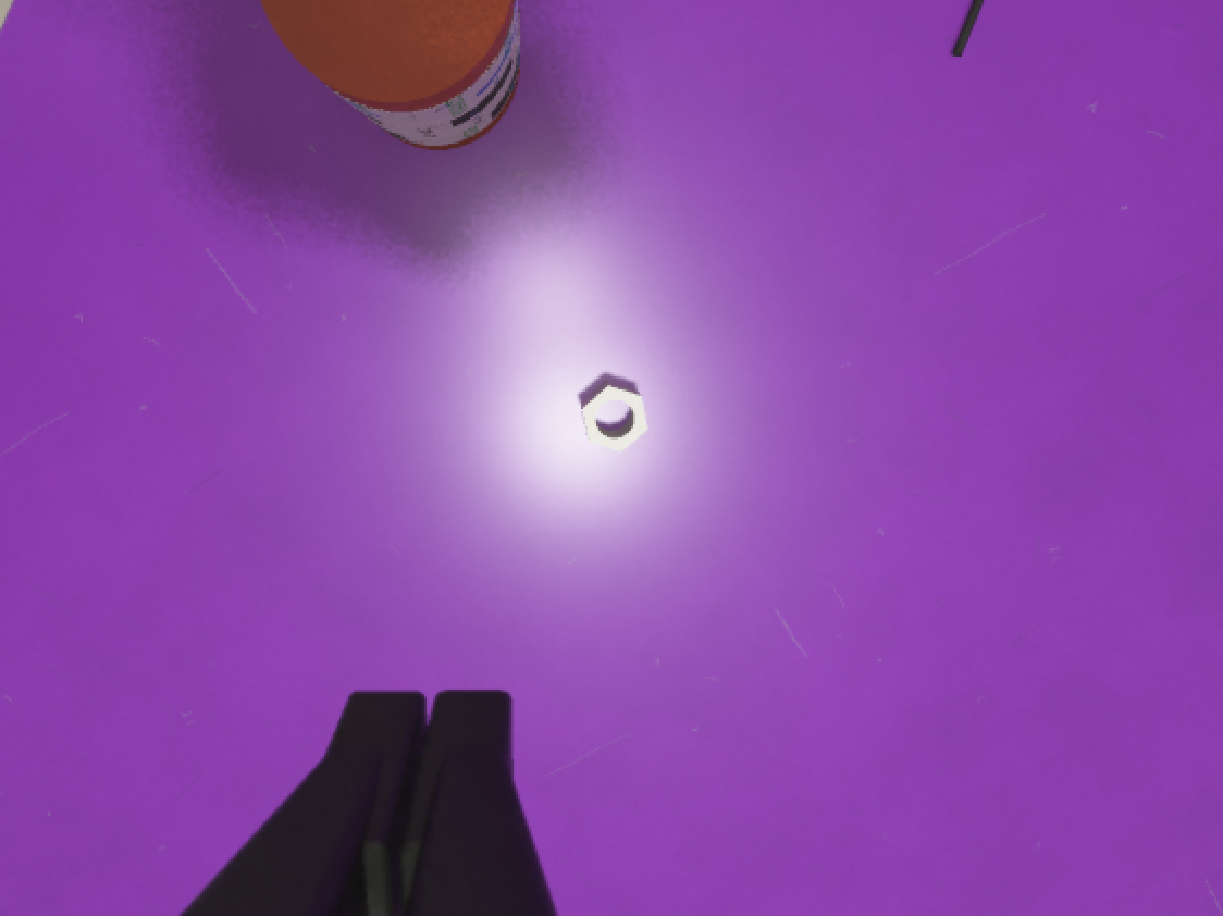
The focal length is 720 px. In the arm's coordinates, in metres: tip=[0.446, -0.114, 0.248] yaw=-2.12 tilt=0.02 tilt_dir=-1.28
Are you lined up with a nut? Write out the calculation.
Nut: pixel (623, 434)
Spot straight below the gripper: (499, 402)
Offset right in the image ≈ 0.054 m
Offset up in the image ≈ -0.012 m
Image right, in the arm's axes = (cos(yaw), sin(yaw)) = (cos(-2.12), sin(-2.12)) = (-0.522, -0.853)
Image up, in the arm's axes = (-sin(yaw), cos(yaw)) = (0.853, -0.522)
Move = offset right × image right + offset up × image up = 0.054 × (-0.522, -0.853) + (-0.012) × (0.853, -0.522) = (-0.038, -0.040) m
Target = tip + move = (0.446, -0.114) + (-0.038, -0.040) = (0.408, -0.154) m
Distance to move = √((-0.038)² + (-0.040)²) = 0.055 m
Lined up (within 0.02 m)? 0.055 ≥ 0.02, so no
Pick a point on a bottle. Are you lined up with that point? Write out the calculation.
Bottle: pixel (399, 16)
Spot straight below the gripper: (499, 402)
Offset right in the image ≈ -0.016 m
Offset up in the image ≈ 0.120 m
Image right, in the arm's axes = (cos(yaw), sin(yaw)) = (cos(-2.12), sin(-2.12)) = (-0.522, -0.853)
Image up, in the arm's axes = (-sin(yaw), cos(yaw)) = (0.853, -0.522)
Move = offset right × image right + offset up × image up = -0.016 × (-0.522, -0.853) + 0.120 × (0.853, -0.522) = (0.111, -0.049) m
Target = tip + move = (0.446, -0.114) + (0.111, -0.049) = (0.557, -0.163) m
Distance to move = √(0.111² + (-0.049)²) = 0.121 m
Lined up (within 0.02 m)? 0.121 ≥ 0.02, so no
